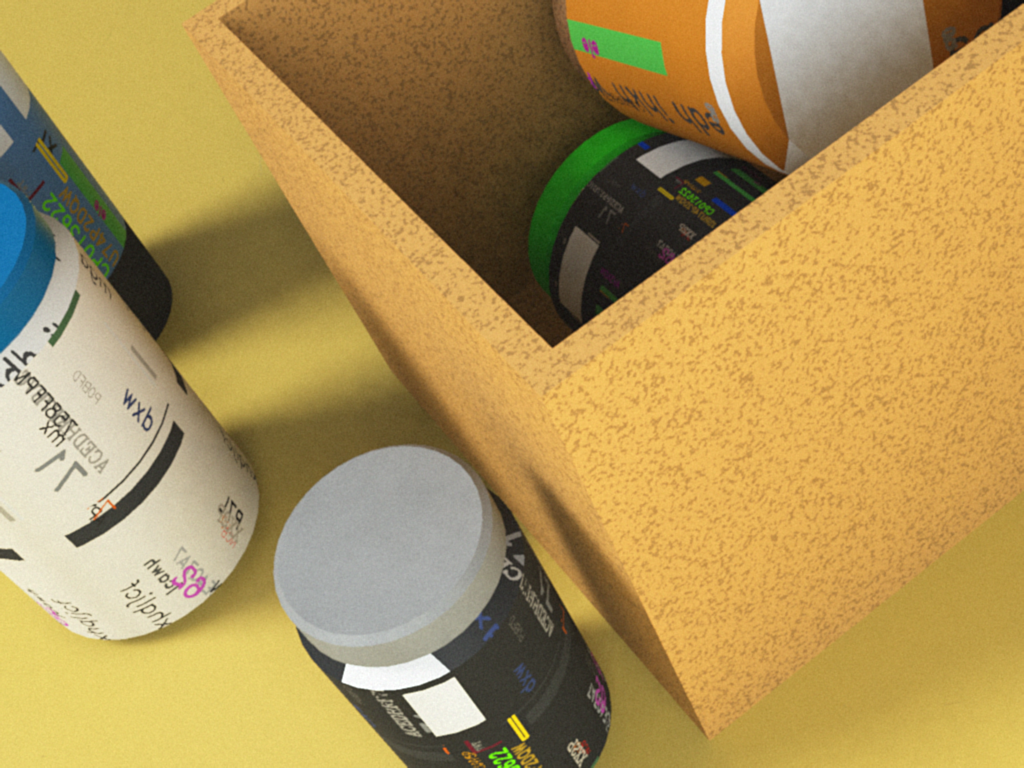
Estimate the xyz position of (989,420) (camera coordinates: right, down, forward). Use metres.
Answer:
(0.134, 0.010, 0.408)

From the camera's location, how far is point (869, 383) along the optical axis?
0.364 m

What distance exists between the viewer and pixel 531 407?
0.320m

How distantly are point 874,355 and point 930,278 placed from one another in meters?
0.023

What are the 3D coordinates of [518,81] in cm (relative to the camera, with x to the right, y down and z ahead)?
(0.2, -10.4, 50.0)

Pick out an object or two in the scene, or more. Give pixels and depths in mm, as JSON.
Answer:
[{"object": "jar", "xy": [439, 617], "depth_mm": 347}]

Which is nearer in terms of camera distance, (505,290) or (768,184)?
(768,184)

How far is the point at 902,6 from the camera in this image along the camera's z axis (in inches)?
14.92

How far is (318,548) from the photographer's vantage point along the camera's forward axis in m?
0.368

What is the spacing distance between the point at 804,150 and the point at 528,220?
0.173 meters

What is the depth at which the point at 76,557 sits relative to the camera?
47.1 centimetres

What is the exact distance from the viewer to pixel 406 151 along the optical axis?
49.1cm

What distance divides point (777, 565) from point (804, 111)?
0.120m

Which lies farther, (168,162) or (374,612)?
(168,162)

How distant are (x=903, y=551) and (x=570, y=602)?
0.353 feet

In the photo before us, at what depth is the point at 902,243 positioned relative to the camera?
1.109ft

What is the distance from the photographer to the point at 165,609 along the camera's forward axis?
50.2cm

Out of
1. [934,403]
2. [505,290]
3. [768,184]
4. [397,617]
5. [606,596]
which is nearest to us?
[397,617]
